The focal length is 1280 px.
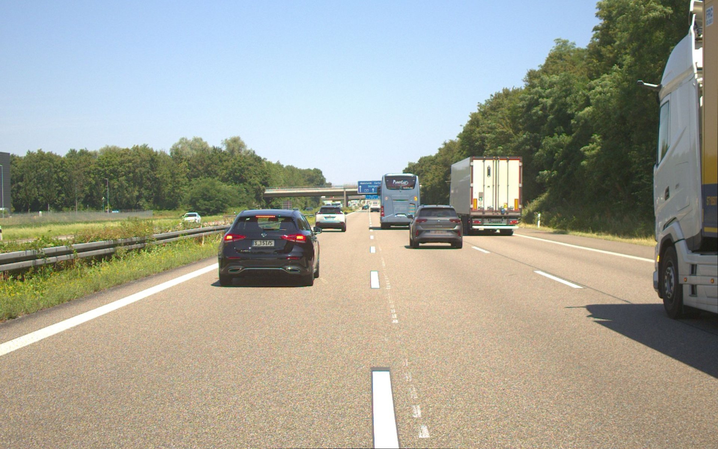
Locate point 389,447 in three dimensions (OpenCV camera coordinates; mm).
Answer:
(207, 1407, 7993)

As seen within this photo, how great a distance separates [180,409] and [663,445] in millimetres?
3542

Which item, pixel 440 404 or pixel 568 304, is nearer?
pixel 440 404

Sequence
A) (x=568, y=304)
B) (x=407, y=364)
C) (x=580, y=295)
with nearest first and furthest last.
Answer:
(x=407, y=364), (x=568, y=304), (x=580, y=295)

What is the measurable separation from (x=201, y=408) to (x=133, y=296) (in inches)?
445

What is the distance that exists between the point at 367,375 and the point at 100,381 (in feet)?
7.63

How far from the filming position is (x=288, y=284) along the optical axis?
2450 centimetres

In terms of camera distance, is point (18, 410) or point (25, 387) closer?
point (18, 410)

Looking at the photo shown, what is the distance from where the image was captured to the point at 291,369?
11.9 meters

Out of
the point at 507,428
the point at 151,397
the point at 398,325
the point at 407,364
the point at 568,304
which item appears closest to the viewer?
the point at 507,428

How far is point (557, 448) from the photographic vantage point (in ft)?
26.1

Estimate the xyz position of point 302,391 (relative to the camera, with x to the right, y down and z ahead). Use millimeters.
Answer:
(-442, 1396, 10525)

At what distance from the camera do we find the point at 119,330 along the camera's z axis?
15412mm

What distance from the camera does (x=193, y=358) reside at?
12.6 meters

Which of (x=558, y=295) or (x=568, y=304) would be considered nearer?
(x=568, y=304)

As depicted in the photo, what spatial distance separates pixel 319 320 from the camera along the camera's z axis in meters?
16.9

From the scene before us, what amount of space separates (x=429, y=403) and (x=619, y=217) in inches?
2482

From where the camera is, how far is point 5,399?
9.96 m

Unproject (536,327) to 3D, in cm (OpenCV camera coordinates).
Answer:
(226, 134, 1607)

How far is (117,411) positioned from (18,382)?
1921mm

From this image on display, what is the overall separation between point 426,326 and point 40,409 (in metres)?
7.15

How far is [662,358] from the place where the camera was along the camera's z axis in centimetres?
1272

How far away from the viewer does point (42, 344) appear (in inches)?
550
